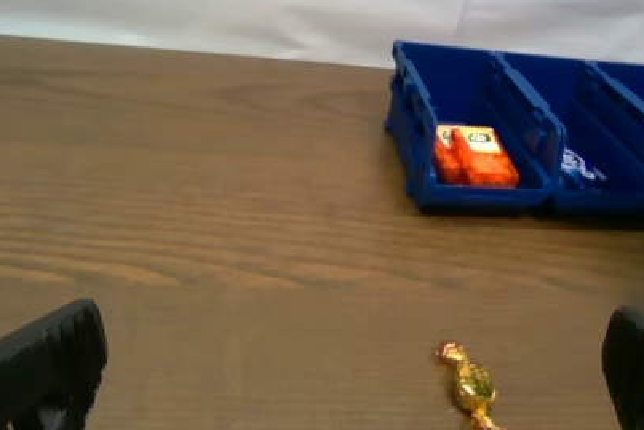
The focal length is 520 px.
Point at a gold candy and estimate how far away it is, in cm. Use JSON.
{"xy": [473, 384], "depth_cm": 26.6}
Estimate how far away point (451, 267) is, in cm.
35.2
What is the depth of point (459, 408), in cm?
26.5
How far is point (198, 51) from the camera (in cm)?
57.6
